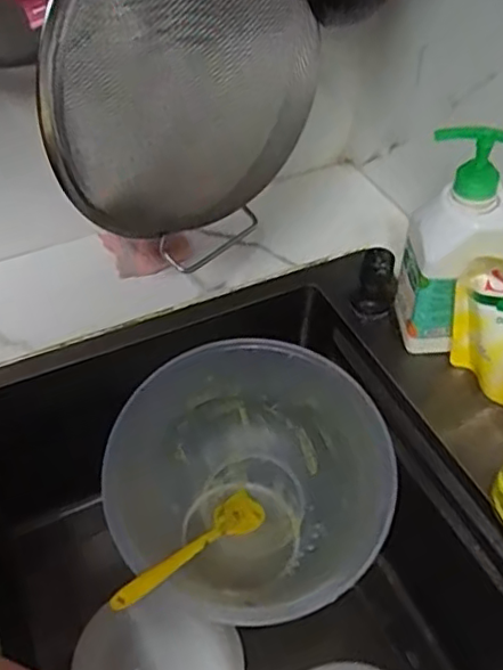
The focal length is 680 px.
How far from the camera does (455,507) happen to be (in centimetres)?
55.5

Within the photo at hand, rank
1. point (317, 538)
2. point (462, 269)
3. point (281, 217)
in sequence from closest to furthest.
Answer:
point (462, 269) → point (317, 538) → point (281, 217)

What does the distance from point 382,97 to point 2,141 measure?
38.9cm

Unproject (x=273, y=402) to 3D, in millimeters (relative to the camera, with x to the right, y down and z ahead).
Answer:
(22, 68, 683)

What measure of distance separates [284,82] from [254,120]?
41mm

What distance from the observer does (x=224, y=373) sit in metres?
0.654

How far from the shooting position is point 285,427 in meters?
0.692

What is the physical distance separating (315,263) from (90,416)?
283 millimetres

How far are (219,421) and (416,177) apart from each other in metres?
0.340

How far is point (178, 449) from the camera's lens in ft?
2.215

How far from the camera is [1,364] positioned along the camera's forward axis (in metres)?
0.588

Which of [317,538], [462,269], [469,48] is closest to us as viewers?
[462,269]

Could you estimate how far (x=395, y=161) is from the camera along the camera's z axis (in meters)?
0.741

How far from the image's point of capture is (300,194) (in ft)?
2.556

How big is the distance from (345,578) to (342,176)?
0.457 metres

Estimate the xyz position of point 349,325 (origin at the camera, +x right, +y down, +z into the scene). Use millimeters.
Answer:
(91, -9, 633)

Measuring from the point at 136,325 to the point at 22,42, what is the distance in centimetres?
25.7

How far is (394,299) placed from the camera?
61.9cm

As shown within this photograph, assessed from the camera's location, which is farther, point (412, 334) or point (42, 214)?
point (42, 214)

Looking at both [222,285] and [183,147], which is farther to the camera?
[222,285]

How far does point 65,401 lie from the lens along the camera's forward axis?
68.9cm

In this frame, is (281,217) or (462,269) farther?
(281,217)

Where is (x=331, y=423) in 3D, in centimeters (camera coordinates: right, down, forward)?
(7.7, 8.6, 66.5)
